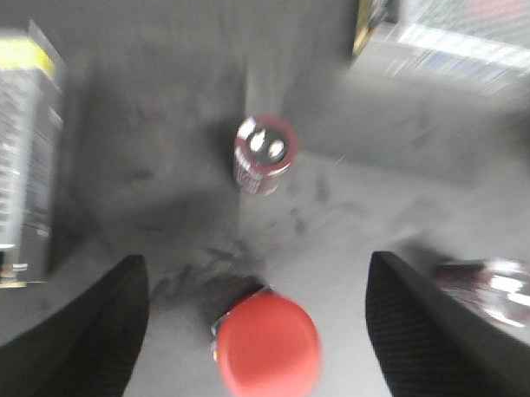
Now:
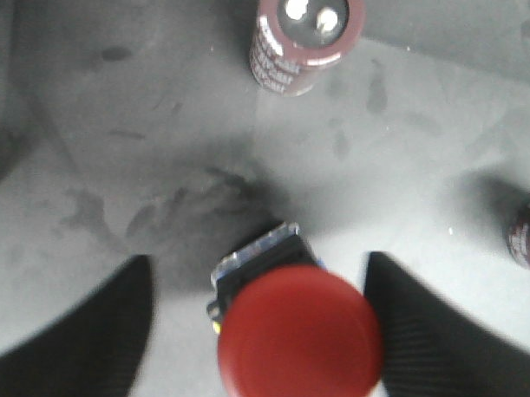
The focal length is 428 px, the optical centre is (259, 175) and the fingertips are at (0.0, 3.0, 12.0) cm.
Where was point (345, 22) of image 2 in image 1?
[286, 149]
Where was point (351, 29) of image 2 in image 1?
[291, 153]
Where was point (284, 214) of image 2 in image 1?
[263, 280]
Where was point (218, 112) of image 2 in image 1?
[212, 209]
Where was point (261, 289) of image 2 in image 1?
[241, 313]
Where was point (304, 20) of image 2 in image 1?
[261, 150]
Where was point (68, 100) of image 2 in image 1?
[109, 207]
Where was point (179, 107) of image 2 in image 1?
[186, 207]
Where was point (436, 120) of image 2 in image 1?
[365, 207]
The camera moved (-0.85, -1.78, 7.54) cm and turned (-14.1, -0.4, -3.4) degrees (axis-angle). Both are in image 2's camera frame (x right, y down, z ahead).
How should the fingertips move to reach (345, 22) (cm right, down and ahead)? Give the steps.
Same point in image 1: (286, 149)
Lens distortion: small
Corrected for the turn = (286, 149) rotated by (14.1, 0.4, 3.4) degrees = (295, 41)
Shift in x = 295 - 345 = -50 px
Pixels from centre = 295 - 259 = 36 px
Depth = (focal length * move right - pixels from centre * move ahead) / shift = (428 * (-0.85) - 36 * 7.54) / (-50) = (-363.8 - 271.44) / (-50) = -635.24 / (-50) = 12.7 cm
Right of the camera = (x - centre x) * depth / focal length = (345 - 259) * 12.7 / 428 = 2.6 cm
Down from the camera = (y - centre y) * depth / focal length = (22 - 175) * 12.7 / 428 = -4.5 cm
From the fingertips = (right, down, depth) - fingertips = (2.6, -4.5, 12.7) - (0.0, 3.0, 12.0) = (2.6, -7.5, 0.7) cm
Is that point where the fingertips would close? no
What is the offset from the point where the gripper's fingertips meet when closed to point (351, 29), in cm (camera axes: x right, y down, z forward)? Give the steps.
Same point in image 1: (291, 153)
Lens distortion: small
Corrected for the turn = (291, 153) rotated by (14.1, 0.4, 3.4) degrees = (300, 46)
Shift in x = 300 - 351 = -51 px
Pixels from centre = 300 - 259 = 41 px
Depth = (focal length * move right - pixels from centre * move ahead) / shift = (428 * (-0.85) - 41 * 7.54) / (-51) = (-363.8 - 309.14) / (-51) = -672.94 / (-51) = 13.2 cm
Right of the camera = (x - centre x) * depth / focal length = (351 - 259) * 13.2 / 428 = 2.8 cm
Down from the camera = (y - centre y) * depth / focal length = (29 - 175) * 13.2 / 428 = -4.5 cm
From the fingertips = (right, down, depth) - fingertips = (2.8, -4.5, 13.2) - (0.0, 3.0, 12.0) = (2.8, -7.5, 1.2) cm
Is that point where the fingertips would close? no
